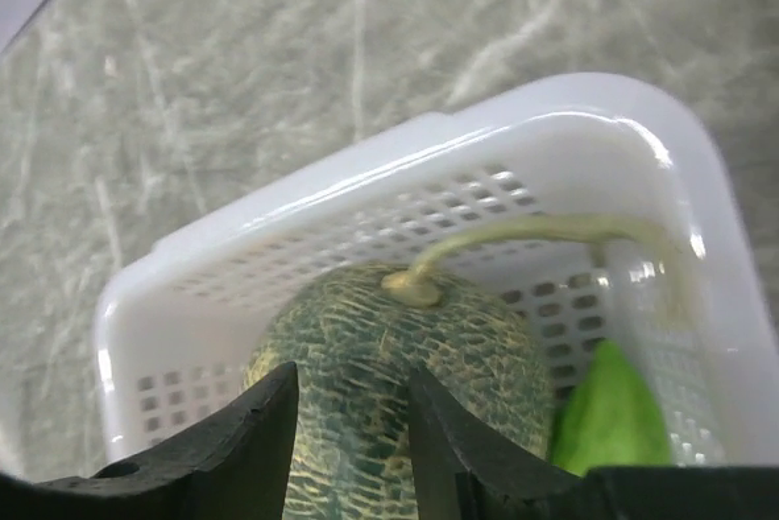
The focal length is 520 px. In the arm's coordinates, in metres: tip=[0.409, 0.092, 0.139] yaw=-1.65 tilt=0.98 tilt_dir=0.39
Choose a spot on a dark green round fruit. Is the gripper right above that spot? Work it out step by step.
Dark green round fruit: pixel (353, 342)
Spot straight below the gripper: (357, 376)
Error right in the image ≈ -0.005 m
Error up in the image ≈ 0.010 m
Image right, in the arm's axes = (cos(yaw), sin(yaw)) = (cos(-1.65), sin(-1.65)) = (-0.079, -0.997)
Image up, in the arm's axes = (-sin(yaw), cos(yaw)) = (0.997, -0.079)
Move = error right * image right + error up * image up = -0.005 * (-0.079, -0.997) + 0.010 * (0.997, -0.079) = (0.010, 0.004) m
Goal = tip + move = (0.409, 0.092) + (0.010, 0.004) = (0.419, 0.096) m
Distance to move = sqrt(0.010^2 + 0.004^2) = 0.011 m
Lined up (within 0.02 m)? 0.011 < 0.02, so yes
